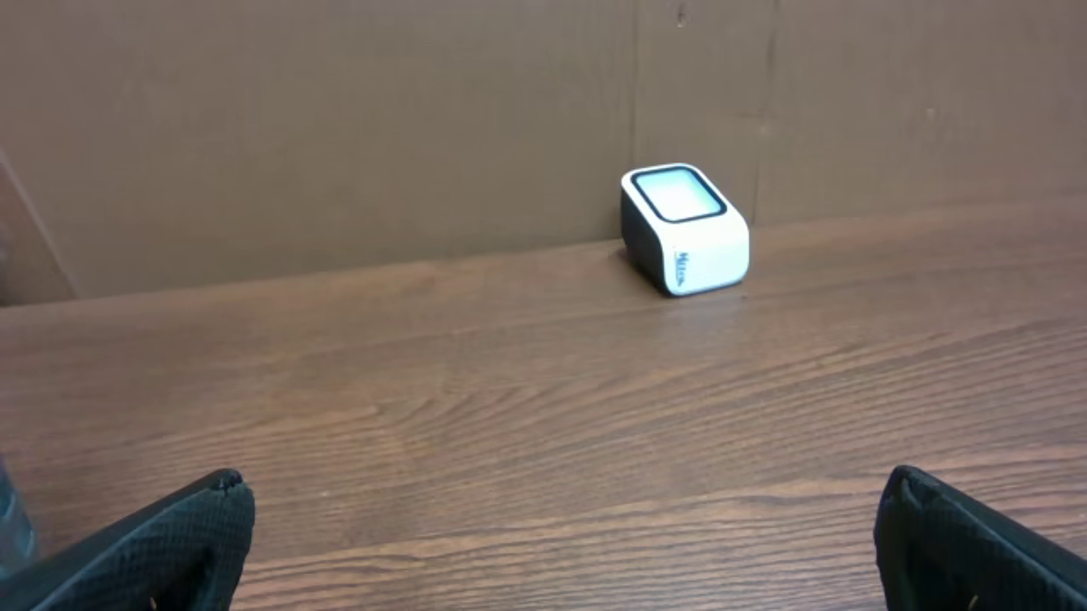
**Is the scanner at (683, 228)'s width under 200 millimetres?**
Yes

